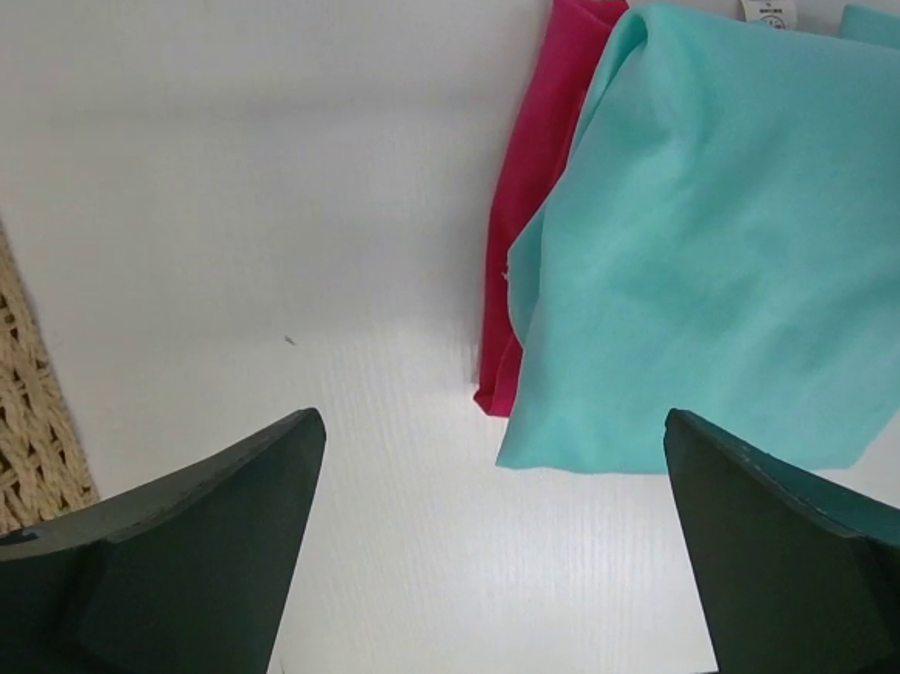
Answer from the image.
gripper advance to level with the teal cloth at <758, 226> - 0.09 m
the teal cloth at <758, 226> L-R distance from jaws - 0.09 m to the right
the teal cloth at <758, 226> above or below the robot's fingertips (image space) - above
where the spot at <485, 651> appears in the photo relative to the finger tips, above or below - below
